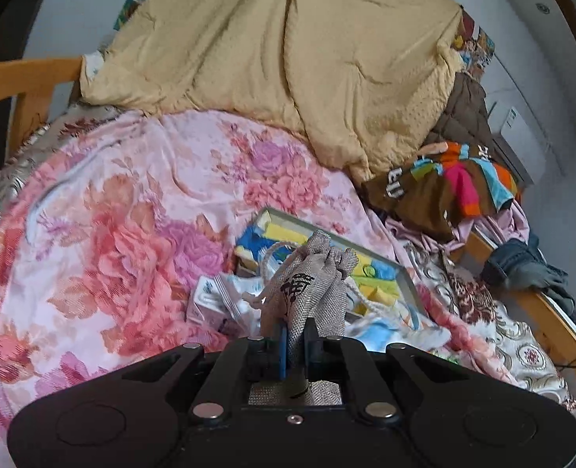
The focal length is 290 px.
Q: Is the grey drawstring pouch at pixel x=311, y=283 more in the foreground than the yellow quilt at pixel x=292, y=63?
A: Yes.
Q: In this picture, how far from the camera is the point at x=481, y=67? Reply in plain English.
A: 130.8 centimeters from the camera.
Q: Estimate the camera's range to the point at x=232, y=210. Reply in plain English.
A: Roughly 50.9 centimeters.
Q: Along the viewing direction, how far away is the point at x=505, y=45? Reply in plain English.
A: Somewhere near 125.1 centimeters.
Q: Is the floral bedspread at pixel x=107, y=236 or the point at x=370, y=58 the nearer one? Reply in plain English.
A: The floral bedspread at pixel x=107, y=236, I think.
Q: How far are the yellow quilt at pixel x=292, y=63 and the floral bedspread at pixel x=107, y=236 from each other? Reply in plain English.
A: Around 90.8 centimeters.
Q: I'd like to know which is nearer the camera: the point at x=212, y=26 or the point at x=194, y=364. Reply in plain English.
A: The point at x=194, y=364 is in front.
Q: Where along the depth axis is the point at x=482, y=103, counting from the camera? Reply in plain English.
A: About 99.4 centimeters from the camera.
